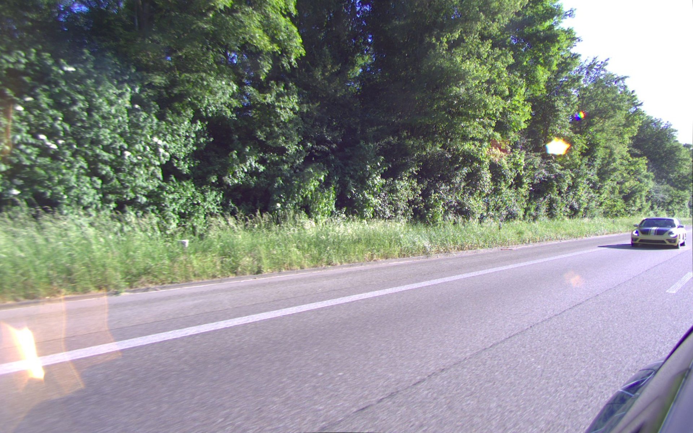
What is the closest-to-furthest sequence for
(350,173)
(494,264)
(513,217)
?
(494,264) < (350,173) < (513,217)

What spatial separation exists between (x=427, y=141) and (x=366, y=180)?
14.1 ft

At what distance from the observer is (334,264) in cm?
1012

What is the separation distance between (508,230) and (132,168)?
56.1 ft

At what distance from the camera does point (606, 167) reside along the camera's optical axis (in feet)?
132

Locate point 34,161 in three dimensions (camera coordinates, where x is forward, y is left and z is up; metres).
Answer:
(7.95, 6.83, 1.09)

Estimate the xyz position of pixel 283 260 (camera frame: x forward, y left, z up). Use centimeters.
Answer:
(915, 149, -119)

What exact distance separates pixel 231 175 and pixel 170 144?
195 cm

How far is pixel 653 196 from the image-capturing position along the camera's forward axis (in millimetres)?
58705

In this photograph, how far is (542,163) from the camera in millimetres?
27927

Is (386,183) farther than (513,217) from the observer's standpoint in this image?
No

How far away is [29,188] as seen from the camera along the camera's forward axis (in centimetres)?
800

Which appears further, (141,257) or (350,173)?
(350,173)

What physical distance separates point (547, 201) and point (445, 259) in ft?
71.2

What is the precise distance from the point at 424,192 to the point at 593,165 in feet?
91.6

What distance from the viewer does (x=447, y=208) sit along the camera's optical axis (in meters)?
19.1

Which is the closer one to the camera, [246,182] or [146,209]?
[146,209]

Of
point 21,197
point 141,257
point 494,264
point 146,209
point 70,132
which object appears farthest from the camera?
point 494,264

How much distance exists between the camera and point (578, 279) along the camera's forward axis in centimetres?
819

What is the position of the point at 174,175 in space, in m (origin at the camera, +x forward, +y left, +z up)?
(11.09, 5.20, 1.09)

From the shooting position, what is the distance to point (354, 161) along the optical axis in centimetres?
1517

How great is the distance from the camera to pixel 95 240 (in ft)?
25.4

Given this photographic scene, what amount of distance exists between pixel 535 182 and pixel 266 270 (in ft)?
89.3
